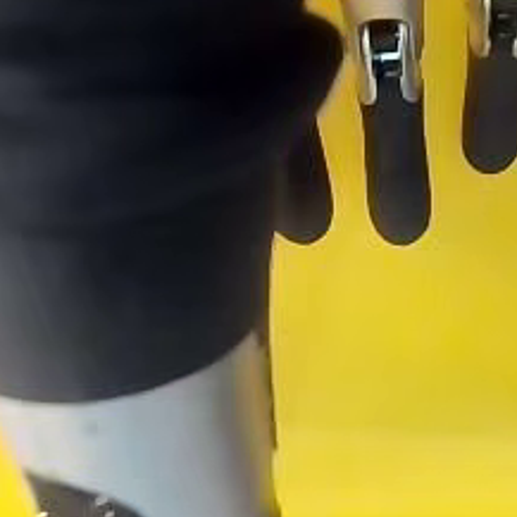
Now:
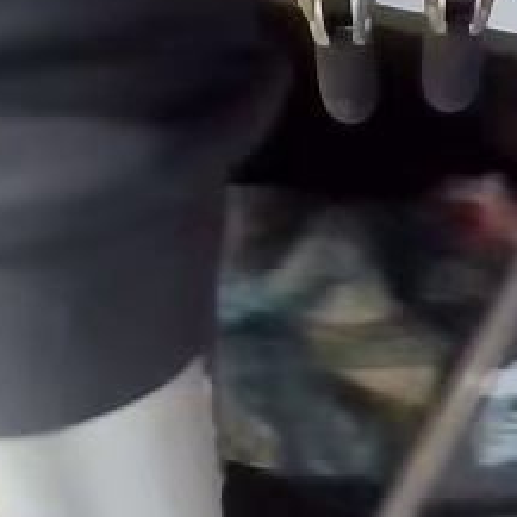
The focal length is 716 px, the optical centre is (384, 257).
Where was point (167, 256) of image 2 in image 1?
on the gripper
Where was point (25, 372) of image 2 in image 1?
on the gripper
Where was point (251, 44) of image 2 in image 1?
on the gripper
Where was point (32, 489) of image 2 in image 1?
on the gripper
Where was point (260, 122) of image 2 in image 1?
on the gripper
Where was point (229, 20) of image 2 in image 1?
on the gripper
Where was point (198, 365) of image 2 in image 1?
on the gripper
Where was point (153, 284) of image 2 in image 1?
on the gripper
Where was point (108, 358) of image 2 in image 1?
on the gripper
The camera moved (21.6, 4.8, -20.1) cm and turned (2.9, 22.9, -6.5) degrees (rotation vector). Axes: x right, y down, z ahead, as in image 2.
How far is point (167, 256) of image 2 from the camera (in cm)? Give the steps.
Match in image 1: it moves with the camera, so can't triangulate
Estimated depth ≈ 5.9 cm
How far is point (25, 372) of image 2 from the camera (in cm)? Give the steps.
Match in image 1: it moves with the camera, so can't triangulate
Estimated depth ≈ 5.9 cm
